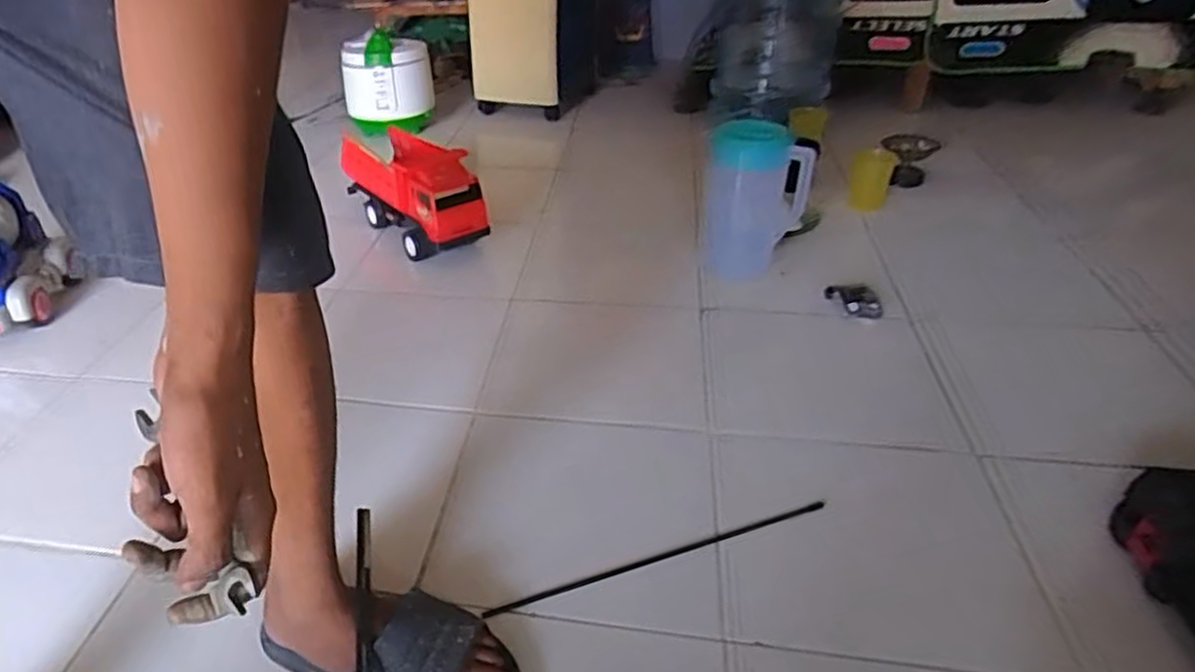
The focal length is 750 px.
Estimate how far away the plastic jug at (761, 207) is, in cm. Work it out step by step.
Edges: (758, 119), (758, 274)
Real size ~ 24.6 cm
Size in the image = 274 - 119 = 155 px
Distance = focal length * real size / size in the image = 750 * 24.6 / 155 = 119.0 cm
